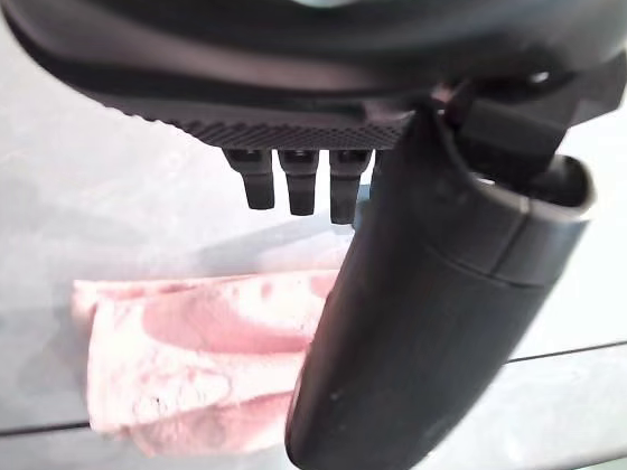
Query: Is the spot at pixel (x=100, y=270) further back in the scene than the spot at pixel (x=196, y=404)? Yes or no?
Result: Yes.
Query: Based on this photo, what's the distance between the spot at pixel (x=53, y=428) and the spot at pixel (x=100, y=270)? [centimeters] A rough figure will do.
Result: 21 centimetres.
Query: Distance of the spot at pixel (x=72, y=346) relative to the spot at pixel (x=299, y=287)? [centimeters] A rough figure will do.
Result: 28 centimetres.
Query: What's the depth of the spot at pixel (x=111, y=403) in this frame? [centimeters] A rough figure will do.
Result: 33 centimetres.
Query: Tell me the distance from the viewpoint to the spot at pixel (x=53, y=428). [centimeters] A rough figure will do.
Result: 43 centimetres.
